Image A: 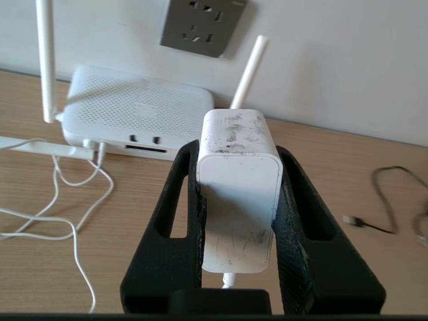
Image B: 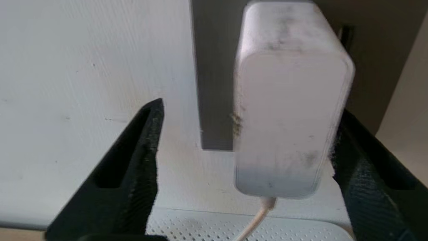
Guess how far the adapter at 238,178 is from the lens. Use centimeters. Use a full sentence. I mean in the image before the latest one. Relative to the camera, the adapter at 238,178 sits at a depth of 9.9 centimeters.
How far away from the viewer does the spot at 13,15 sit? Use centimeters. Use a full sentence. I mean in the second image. As far as I can tell, the spot at 13,15 is 13.9 centimeters from the camera.
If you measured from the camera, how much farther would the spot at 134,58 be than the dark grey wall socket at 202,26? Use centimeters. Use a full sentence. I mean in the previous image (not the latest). Measured from the camera, the spot at 134,58 sits behind the dark grey wall socket at 202,26 by 5.7 centimeters.
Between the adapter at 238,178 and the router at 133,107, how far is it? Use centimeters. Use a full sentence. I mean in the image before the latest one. The real-world distance between the router at 133,107 and the adapter at 238,178 is approximately 32.7 centimeters.
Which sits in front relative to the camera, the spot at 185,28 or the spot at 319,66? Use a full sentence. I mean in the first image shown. Measured from the camera, the closer of the spot at 185,28 and the spot at 319,66 is the spot at 185,28.
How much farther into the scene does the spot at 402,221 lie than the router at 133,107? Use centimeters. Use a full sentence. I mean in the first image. The spot at 402,221 sits deeper in the scene than the router at 133,107, by 13.0 centimeters.
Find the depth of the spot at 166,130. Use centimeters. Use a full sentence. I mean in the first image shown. The picture puts the spot at 166,130 at a depth of 39.1 centimeters.
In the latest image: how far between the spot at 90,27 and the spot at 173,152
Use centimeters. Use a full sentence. Measured in 3D, the distance from the spot at 90,27 to the spot at 173,152 is 8.6 centimeters.
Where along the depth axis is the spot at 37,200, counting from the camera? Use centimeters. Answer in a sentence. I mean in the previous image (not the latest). The camera's distance to the spot at 37,200 comes out to 32.8 centimeters.
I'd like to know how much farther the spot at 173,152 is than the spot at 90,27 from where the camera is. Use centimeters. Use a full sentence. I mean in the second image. The camera's distance to the spot at 173,152 is greater than its distance to the spot at 90,27 by 3.8 centimeters.
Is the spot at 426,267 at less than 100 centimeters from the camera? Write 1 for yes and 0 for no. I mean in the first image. 1
